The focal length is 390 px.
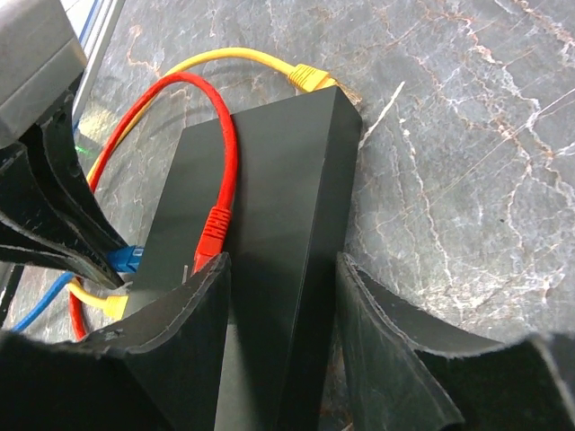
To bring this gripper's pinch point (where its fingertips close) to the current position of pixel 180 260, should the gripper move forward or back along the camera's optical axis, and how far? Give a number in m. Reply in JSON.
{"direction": "forward", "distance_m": 0.027}

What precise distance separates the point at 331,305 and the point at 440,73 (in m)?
0.108

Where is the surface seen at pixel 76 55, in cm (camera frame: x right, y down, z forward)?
(-5.7, -4.4, 10.5)

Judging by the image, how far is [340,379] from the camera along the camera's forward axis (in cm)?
13.7

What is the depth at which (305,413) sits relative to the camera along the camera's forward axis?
0.427 ft

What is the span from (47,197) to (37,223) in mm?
15

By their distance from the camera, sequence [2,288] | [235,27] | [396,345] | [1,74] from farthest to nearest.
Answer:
[2,288] → [235,27] → [1,74] → [396,345]

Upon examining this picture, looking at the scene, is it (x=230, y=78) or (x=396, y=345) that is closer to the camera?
(x=396, y=345)

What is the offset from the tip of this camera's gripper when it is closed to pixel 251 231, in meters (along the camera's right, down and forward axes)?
(-0.013, -0.011, 0.010)

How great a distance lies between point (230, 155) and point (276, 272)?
64 mm

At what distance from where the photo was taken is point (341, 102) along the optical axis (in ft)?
0.544

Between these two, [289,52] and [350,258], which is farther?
[289,52]

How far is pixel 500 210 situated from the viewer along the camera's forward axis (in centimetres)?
12.9

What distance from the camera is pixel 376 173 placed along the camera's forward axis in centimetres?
16.3

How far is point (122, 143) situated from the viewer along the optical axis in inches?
12.38

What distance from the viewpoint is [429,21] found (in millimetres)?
179

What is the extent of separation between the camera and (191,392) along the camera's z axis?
8.2 cm

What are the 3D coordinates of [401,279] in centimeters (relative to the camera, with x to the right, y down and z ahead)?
(4.1, 2.3, 13.9)

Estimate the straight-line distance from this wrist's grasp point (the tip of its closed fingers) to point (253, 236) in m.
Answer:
0.017

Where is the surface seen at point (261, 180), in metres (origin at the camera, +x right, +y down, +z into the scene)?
(-0.011, -0.015, 0.167)

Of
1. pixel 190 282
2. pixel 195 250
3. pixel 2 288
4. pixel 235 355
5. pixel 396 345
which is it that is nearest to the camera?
pixel 396 345

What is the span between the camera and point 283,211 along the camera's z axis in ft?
0.504

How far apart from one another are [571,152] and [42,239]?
0.207m

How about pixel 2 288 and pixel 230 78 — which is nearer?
pixel 230 78

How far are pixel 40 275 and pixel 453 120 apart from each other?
0.316 metres

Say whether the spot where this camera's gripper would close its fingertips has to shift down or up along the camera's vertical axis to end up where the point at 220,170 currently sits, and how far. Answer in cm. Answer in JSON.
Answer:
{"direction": "up", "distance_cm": 4.0}
